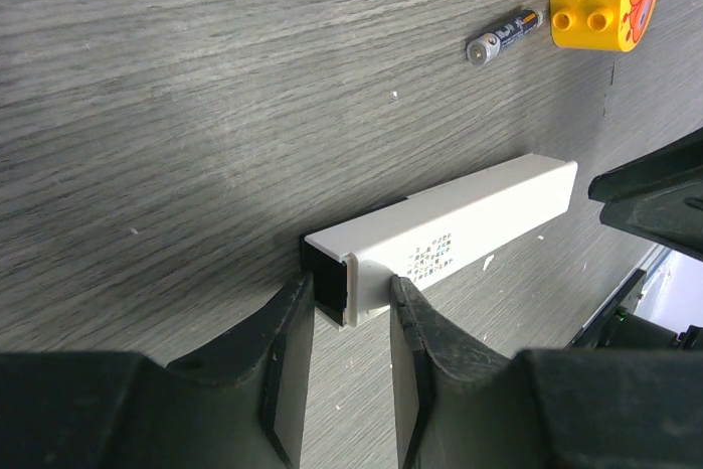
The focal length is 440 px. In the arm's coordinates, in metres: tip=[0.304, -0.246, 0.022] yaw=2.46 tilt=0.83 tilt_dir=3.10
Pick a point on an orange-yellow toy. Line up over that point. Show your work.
Orange-yellow toy: pixel (598, 13)
Spot straight below the gripper: (345, 281)
Gap right in the image: about 0.134 m
Gap up in the image: about 0.088 m
Image right, in the arm's axes = (cos(yaw), sin(yaw)) = (cos(2.46), sin(2.46)) = (-0.777, 0.630)
Image up, in the arm's axes = (-sin(yaw), cos(yaw)) = (-0.630, -0.777)
Move = gap right * image right + gap up * image up = 0.134 * (-0.777, 0.630) + 0.088 * (-0.630, -0.777) = (-0.160, 0.016) m
Target = tip + move = (0.304, -0.246) + (-0.160, 0.016) = (0.144, -0.230) m
Distance to move = sqrt((-0.160)^2 + 0.016^2) = 0.161 m
Already lined up (within 0.02 m)? 0.161 >= 0.02, so no
